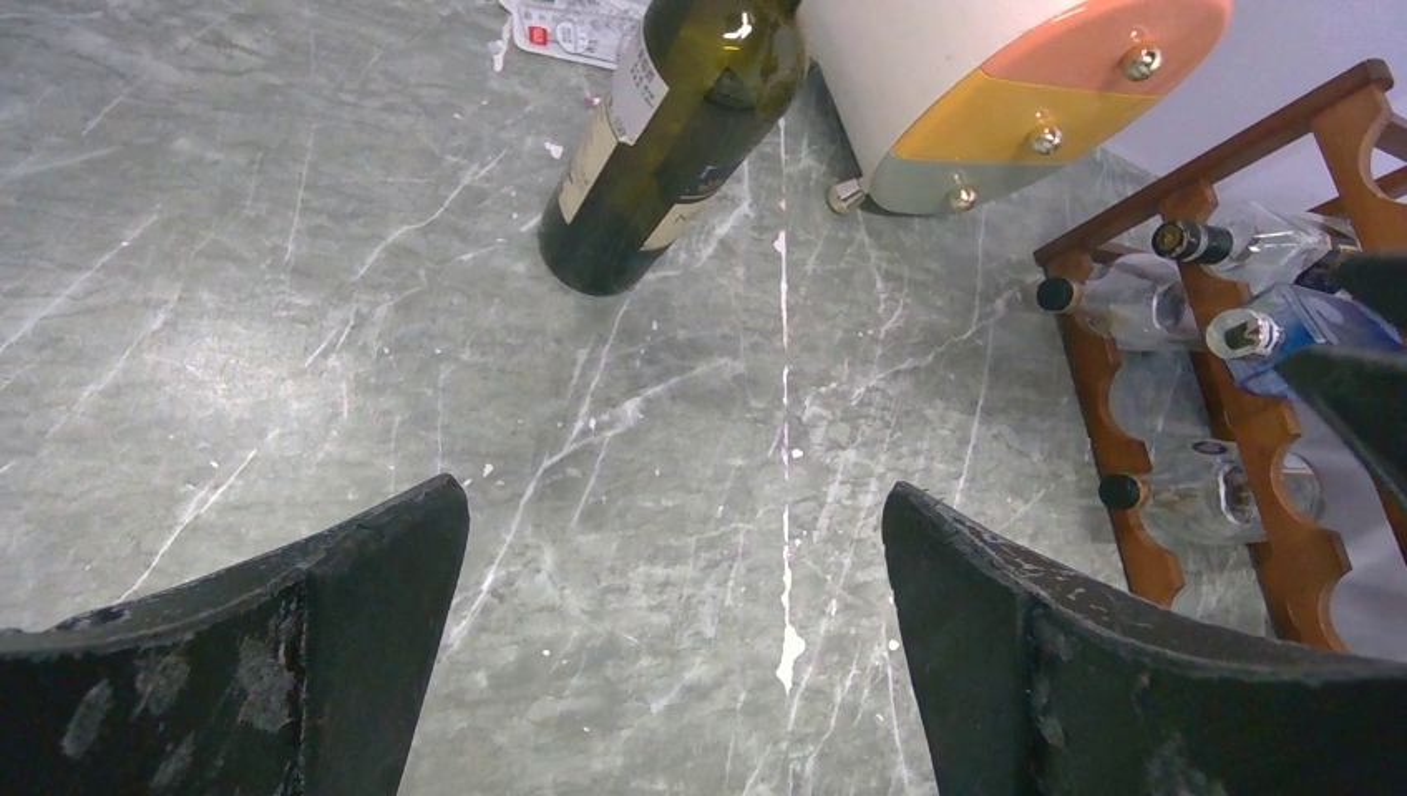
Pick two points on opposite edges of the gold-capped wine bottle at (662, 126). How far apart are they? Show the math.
True size: about 6.7 cm
Edges: (611, 88), (729, 176)
Size in the image = sqrt((729 - 611)^2 + (176 - 88)^2) = 147 px
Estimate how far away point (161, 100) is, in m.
0.37
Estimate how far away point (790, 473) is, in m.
0.48
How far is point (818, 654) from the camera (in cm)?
44.8
